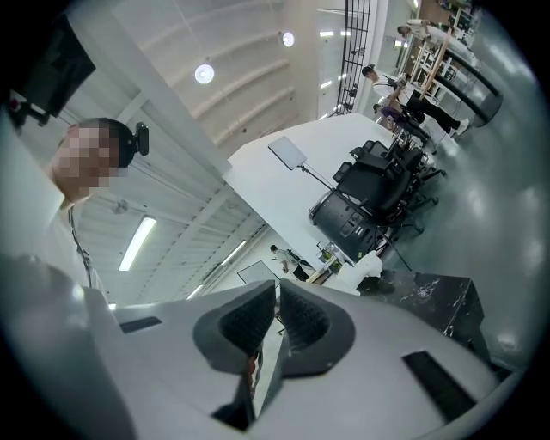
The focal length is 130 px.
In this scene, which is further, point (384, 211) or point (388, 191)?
point (388, 191)

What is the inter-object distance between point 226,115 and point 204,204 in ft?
14.661

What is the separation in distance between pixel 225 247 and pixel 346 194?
3955mm

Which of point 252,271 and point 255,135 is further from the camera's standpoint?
point 255,135

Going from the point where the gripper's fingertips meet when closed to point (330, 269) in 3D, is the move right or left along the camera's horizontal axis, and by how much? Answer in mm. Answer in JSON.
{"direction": "right", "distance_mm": 400}

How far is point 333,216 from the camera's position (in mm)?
1598

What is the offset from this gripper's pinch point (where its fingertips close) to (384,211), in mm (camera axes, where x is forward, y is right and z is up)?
(943, 1083, 92)

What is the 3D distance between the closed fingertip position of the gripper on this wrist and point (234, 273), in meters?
5.480

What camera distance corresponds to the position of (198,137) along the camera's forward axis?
1.273 metres

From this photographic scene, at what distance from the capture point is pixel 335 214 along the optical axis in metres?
1.591

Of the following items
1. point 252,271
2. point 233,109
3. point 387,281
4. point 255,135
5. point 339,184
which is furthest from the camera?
point 255,135

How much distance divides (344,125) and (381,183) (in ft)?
8.527

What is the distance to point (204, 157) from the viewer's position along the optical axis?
1.731 m

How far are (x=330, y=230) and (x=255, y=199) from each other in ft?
3.596

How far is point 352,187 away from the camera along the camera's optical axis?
157.5 cm

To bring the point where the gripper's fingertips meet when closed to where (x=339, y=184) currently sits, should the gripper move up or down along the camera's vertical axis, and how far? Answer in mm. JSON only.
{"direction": "up", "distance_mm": 499}

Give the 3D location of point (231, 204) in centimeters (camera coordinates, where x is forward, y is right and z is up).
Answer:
(313.9, -108.2, 27.1)

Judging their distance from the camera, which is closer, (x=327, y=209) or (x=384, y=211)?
(x=384, y=211)

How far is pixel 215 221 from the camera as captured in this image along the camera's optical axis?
3.070m

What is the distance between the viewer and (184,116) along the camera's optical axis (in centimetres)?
99.3

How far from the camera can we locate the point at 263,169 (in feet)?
8.835

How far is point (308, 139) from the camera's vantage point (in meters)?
2.853

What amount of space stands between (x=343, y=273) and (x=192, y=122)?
1.809 meters

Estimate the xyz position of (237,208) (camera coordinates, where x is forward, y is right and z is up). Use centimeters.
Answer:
(345.1, -101.6, 20.2)

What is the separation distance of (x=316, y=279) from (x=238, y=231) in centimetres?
363.3

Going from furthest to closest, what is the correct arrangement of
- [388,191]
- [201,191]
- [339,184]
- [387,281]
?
1. [201,191]
2. [339,184]
3. [388,191]
4. [387,281]

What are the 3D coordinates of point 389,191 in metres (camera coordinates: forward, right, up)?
(1.203, 1.335, 0.286)
